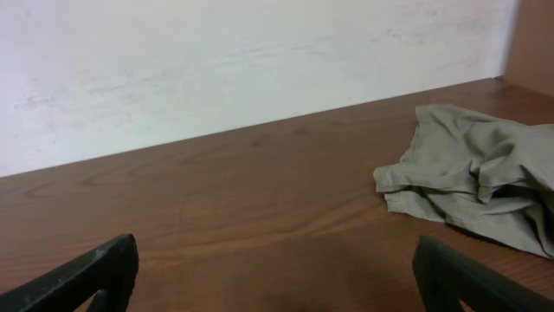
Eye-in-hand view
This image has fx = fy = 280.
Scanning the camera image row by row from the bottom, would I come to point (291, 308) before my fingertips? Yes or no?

yes

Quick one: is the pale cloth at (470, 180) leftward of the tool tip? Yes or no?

no

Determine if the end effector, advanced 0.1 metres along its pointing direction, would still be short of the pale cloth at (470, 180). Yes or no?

yes

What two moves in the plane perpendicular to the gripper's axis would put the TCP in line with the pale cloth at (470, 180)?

0.189 metres to the right, 0.064 metres down

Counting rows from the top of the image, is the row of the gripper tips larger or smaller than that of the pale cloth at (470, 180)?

larger

